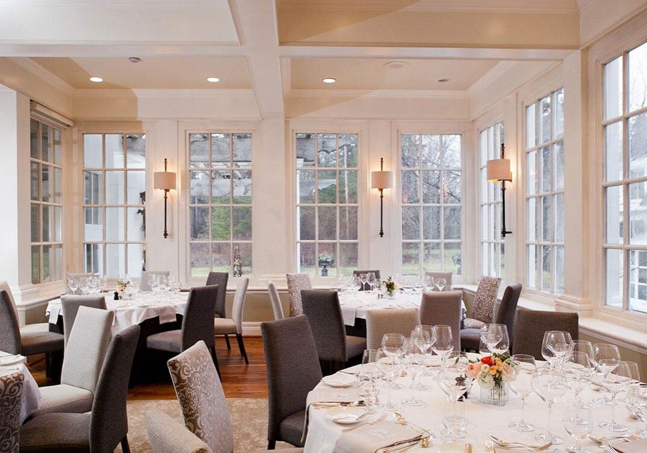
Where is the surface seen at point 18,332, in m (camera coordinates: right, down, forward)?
(-2.53, 0.88, 4.09)

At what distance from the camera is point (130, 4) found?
12.8 feet

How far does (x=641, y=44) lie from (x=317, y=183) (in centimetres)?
414

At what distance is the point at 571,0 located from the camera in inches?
159

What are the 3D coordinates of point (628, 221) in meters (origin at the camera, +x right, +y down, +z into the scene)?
(2.20, -0.04, 3.56)

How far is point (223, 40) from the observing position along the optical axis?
3.89m

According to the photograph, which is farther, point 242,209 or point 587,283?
point 242,209

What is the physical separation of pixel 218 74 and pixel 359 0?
244cm

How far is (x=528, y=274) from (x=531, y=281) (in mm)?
80

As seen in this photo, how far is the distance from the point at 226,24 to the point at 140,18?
70cm

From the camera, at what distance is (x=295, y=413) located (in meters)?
2.55

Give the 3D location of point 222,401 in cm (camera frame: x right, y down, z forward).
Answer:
(-45, 78, 221)

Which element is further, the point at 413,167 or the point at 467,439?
the point at 413,167

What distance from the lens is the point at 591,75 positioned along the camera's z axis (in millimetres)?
3984

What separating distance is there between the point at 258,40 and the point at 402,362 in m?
2.79

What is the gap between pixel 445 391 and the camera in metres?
1.75

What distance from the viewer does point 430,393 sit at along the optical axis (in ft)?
7.04

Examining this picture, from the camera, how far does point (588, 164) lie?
156 inches

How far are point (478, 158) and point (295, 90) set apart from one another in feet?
8.62

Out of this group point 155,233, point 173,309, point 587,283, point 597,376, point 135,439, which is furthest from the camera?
point 155,233

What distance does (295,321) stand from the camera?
2697 mm

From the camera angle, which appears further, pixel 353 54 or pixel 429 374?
pixel 353 54

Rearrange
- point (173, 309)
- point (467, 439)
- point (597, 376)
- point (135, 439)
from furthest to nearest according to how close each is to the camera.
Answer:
1. point (173, 309)
2. point (135, 439)
3. point (597, 376)
4. point (467, 439)
